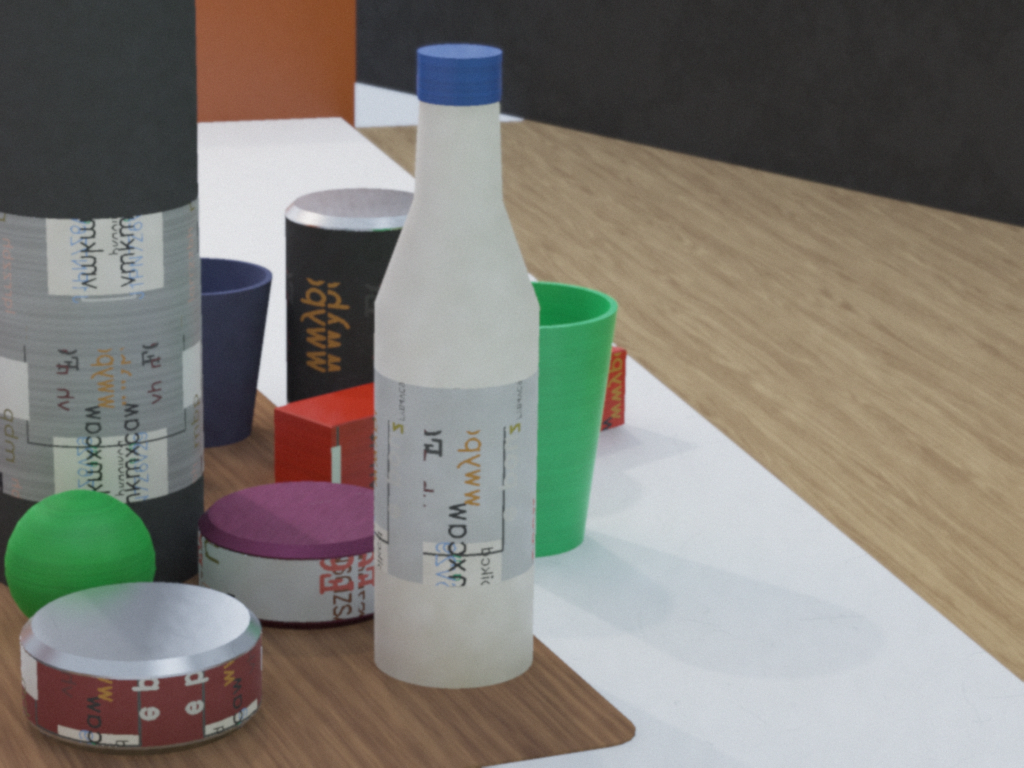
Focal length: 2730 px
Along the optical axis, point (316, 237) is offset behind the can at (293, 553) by 210 mm.
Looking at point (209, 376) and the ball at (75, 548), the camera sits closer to the ball at (75, 548).
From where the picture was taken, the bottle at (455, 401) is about 972 mm away.
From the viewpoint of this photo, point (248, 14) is 2034 mm away.
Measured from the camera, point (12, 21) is 1024 mm away.
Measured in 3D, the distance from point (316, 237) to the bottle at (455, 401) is 301 mm.
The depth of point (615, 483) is 1240 mm.
